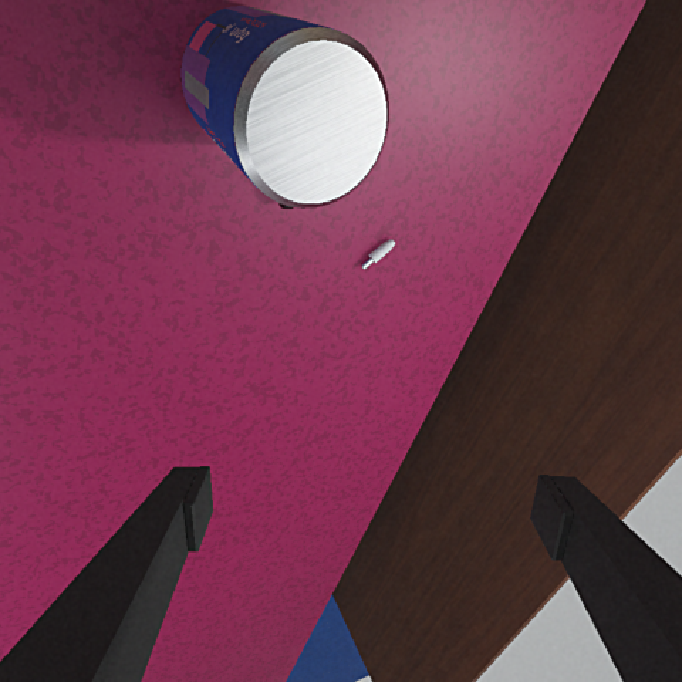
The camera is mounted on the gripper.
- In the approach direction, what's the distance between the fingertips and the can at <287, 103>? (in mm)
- 121 millimetres
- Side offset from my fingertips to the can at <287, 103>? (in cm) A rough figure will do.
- 3 centimetres left
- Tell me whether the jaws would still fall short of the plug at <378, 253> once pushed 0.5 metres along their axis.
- No
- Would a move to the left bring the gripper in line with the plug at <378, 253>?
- No
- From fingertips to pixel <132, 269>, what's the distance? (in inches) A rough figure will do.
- 10 inches
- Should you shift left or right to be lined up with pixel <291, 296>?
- Left
